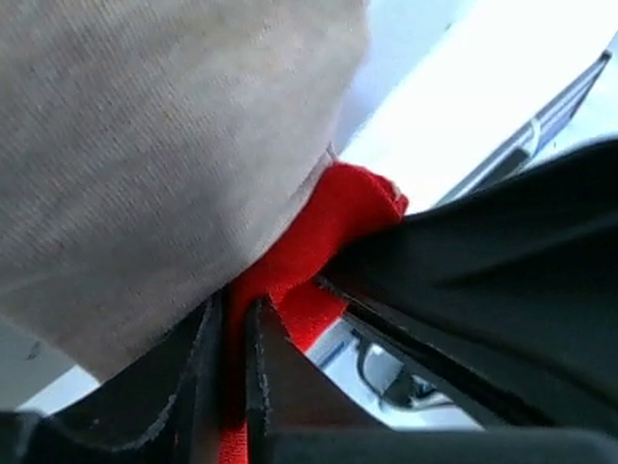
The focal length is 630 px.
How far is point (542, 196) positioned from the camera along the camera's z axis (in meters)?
0.146

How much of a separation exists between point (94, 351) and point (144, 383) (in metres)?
0.030

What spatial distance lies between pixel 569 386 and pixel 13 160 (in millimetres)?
92

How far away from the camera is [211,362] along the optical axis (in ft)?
0.391

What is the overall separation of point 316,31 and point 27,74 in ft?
0.193

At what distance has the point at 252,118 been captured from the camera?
0.111 metres

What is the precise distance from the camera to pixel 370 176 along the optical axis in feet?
0.491

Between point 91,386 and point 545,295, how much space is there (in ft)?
0.334

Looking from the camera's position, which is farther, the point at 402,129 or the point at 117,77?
the point at 402,129

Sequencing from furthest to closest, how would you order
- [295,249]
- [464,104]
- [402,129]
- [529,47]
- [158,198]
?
[529,47]
[464,104]
[402,129]
[295,249]
[158,198]

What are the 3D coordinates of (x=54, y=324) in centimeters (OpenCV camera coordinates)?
(-4.4, 1.6, 10.5)

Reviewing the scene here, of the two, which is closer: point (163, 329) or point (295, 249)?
point (163, 329)

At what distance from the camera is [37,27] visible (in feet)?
0.230

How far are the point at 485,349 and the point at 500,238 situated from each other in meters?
0.032

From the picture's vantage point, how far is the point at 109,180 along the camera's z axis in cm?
9.3

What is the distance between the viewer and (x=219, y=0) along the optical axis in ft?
0.303

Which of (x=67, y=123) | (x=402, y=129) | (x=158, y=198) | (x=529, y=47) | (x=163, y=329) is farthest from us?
(x=529, y=47)

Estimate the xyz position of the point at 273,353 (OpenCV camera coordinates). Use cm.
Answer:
(-0.6, 2.0, 10.3)

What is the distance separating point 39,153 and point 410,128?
163mm

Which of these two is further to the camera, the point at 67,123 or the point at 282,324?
the point at 282,324

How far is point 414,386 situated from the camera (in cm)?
90.5

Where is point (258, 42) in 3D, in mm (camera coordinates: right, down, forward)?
(-9, -32, 105)

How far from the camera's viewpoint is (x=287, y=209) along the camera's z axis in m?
0.140
